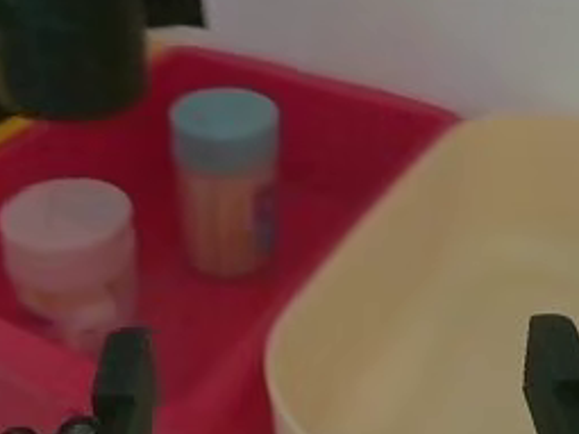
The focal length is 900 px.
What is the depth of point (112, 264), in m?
0.353
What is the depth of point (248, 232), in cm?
42.2
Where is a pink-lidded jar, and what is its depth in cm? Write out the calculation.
Position in the image: (66, 237)
Edges: (5, 265), (135, 265)
Size in pixels = 135 - 5 = 130 px
Actual size ≈ 5.3 cm
Depth = focal length × actual size / size in pixels = 900 × 5.3 / 130 = 36.7 cm
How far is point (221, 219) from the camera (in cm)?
41.7
